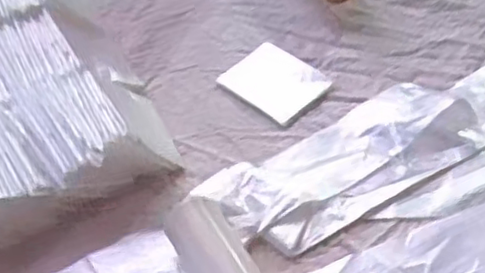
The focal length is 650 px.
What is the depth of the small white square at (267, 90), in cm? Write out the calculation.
Endpoints: (216, 79), (332, 83)
True size: about 9.8 cm
Size in pixels = sqrt((332 - 216)^2 + (83 - 79)^2) = 116 px
Distance from the camera = focal length * true size / size in pixels = 650 * 9.8 / 116 = 54.9 cm
